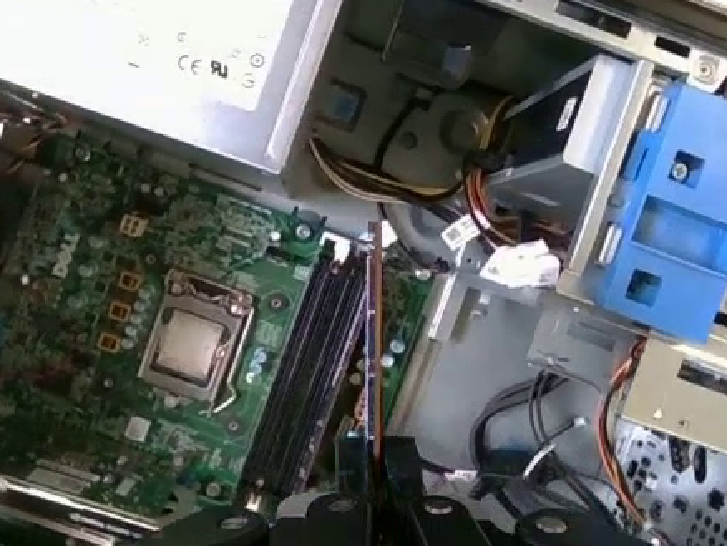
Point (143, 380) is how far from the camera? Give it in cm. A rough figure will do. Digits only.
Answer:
37
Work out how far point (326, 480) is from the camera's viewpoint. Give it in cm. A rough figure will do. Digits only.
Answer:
38
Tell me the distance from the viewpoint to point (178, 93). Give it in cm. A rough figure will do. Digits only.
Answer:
22
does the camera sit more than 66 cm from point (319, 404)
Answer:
nope
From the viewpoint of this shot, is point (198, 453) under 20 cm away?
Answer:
nope
